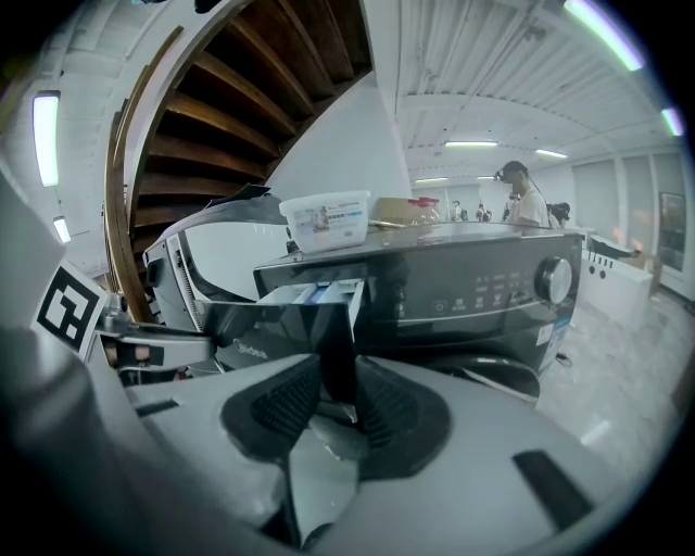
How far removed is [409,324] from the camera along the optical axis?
0.20 meters

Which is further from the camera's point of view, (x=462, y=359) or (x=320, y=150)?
(x=320, y=150)

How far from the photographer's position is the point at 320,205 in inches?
10.66

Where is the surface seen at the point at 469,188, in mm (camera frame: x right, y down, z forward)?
(3822, -2600, 3682)

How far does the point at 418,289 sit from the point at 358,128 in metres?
1.84

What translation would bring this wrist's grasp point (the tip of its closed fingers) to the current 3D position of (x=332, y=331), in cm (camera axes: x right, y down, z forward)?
(0.4, -1.9, -0.5)

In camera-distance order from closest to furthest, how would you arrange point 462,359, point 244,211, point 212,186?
point 462,359
point 244,211
point 212,186

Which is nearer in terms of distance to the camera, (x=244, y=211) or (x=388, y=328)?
(x=388, y=328)

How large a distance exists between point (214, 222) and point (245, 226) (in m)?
0.10

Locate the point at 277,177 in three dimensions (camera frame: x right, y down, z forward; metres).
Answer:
(-0.622, -1.034, 1.488)

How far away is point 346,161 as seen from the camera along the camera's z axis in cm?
140.6

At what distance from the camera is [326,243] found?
0.29 m

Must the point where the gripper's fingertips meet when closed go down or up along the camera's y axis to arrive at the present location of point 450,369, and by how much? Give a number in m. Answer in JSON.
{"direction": "down", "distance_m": 0.065}

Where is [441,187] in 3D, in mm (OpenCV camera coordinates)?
(2950, -2585, 3899)

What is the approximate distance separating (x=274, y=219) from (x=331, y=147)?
1.34 meters

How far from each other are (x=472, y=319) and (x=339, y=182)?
5.385 feet

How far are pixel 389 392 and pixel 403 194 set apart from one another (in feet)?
5.85

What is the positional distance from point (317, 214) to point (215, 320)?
0.22m

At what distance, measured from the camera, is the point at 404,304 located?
20.1 centimetres

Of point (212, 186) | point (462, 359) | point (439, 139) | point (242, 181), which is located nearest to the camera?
point (462, 359)

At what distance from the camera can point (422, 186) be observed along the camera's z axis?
13.007 ft

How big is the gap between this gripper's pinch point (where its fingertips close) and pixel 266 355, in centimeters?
5.9

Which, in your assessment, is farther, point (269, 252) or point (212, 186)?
point (212, 186)

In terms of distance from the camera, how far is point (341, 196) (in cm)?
27.0

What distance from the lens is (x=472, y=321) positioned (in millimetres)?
176

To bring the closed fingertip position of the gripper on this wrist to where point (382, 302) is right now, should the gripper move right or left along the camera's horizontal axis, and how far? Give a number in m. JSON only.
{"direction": "right", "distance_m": 0.066}

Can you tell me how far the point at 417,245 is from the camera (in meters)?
0.18
